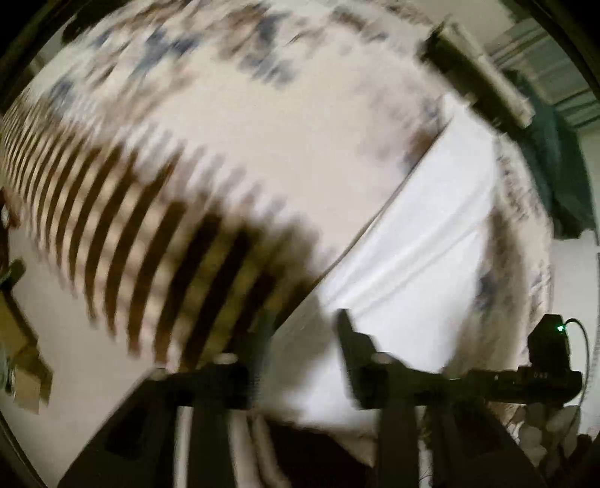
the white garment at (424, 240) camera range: 22 centimetres
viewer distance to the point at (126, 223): 14 centimetres
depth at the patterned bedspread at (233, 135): 18 centimetres
